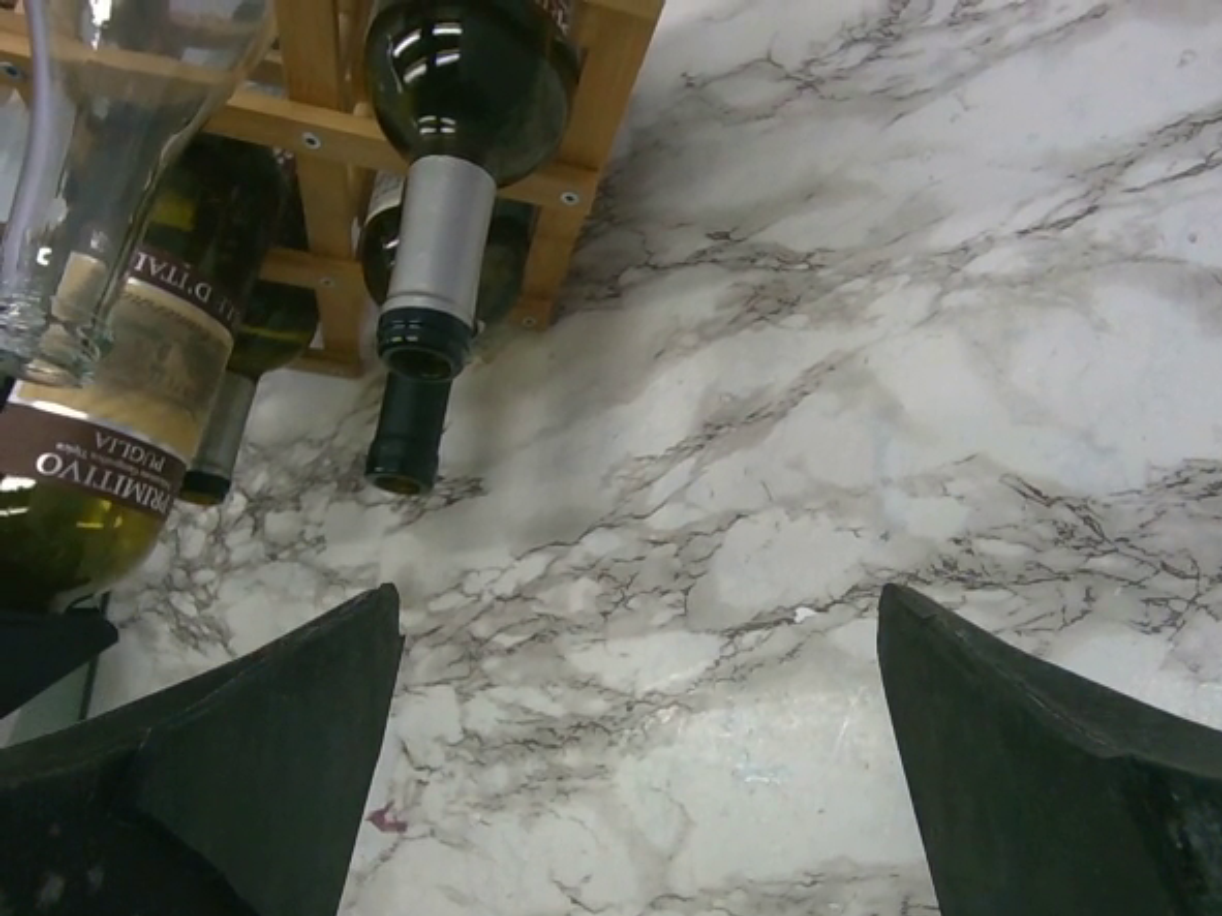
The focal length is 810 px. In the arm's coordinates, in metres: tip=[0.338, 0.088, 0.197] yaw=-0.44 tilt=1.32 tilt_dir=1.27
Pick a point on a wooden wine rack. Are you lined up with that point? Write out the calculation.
Wooden wine rack: at (323, 123)
Going straight down, the gripper lands at: (892, 732)
Error right in the image ≈ -0.149 m
Error up in the image ≈ 0.220 m
Image right, in the arm's axes = (cos(yaw), sin(yaw)) = (cos(-0.44), sin(-0.44)) = (0.905, -0.426)
Image up, in the arm's axes = (-sin(yaw), cos(yaw)) = (0.426, 0.905)
Move = error right × image right + error up × image up = -0.149 × (0.905, -0.426) + 0.220 × (0.426, 0.905) = (-0.041, 0.263) m
New position = tip + move = (0.338, 0.088) + (-0.041, 0.263) = (0.297, 0.351) m
Length of the move = √((-0.041)² + 0.263²) = 0.266 m
Lined up (within 0.02 m)? 0.266 ≥ 0.02, so no
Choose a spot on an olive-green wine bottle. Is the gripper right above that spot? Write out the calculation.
Olive-green wine bottle: at (278, 325)
Going straight down, the gripper lands at: (892, 732)
Error right in the image ≈ -0.287 m
Error up in the image ≈ 0.227 m
Image right, in the arm's axes = (cos(yaw), sin(yaw)) = (cos(-0.44), sin(-0.44)) = (0.905, -0.426)
Image up, in the arm's axes = (-sin(yaw), cos(yaw)) = (0.426, 0.905)
Move = error right × image right + error up × image up = -0.287 × (0.905, -0.426) + 0.227 × (0.426, 0.905) = (-0.163, 0.328) m
New position = tip + move = (0.338, 0.088) + (-0.163, 0.328) = (0.175, 0.416) m
Length of the move = √((-0.163)² + 0.328²) = 0.366 m
Lined up (within 0.02 m)? 0.366 ≥ 0.02, so no
